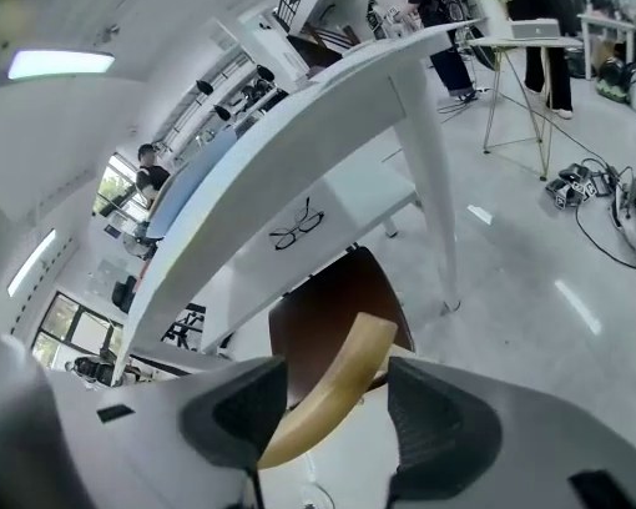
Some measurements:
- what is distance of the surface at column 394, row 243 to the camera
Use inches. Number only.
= 36.8
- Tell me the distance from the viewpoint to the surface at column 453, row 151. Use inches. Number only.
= 39.3
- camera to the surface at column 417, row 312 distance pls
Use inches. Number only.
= 27.0
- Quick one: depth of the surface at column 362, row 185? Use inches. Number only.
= 14.9
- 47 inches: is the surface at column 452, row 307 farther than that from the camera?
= no
